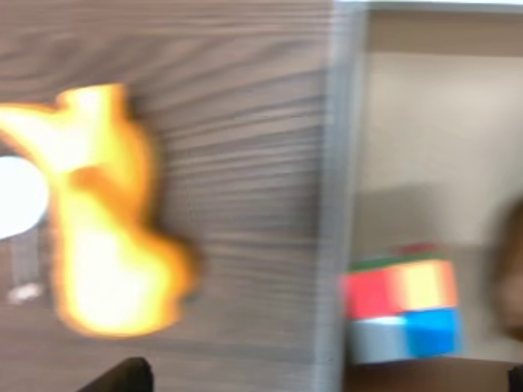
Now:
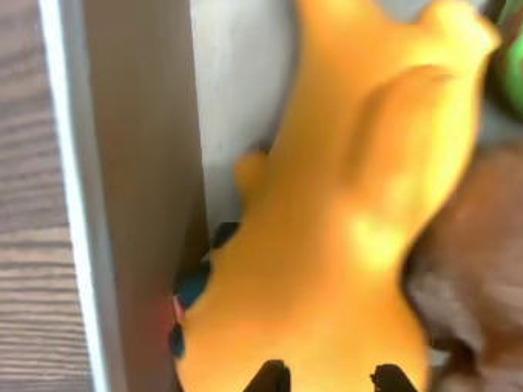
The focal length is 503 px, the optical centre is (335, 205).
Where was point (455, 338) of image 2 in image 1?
out of view
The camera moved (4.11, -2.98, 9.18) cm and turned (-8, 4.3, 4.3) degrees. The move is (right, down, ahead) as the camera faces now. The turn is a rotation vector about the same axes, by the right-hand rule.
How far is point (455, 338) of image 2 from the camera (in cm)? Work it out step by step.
Match in image 1: out of view, so can't triangulate
Estimated depth ≈ 16.4 cm
